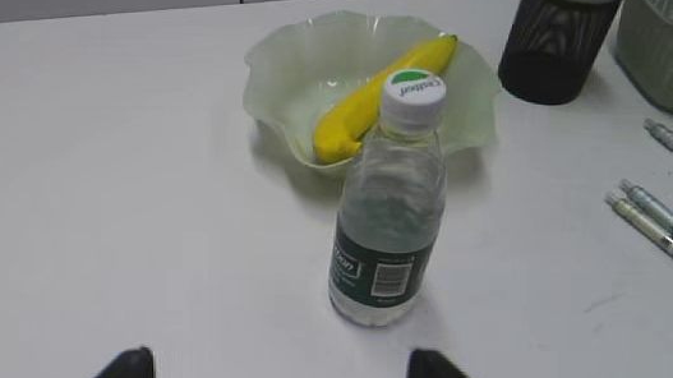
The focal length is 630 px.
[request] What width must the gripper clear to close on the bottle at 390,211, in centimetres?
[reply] 5.4 centimetres
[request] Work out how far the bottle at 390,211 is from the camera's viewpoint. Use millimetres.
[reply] 339 millimetres
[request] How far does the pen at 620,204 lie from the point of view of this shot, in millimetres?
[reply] 481 millimetres
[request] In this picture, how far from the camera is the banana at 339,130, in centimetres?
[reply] 47.9 centimetres
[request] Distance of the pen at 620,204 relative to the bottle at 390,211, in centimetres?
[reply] 24.7 centimetres
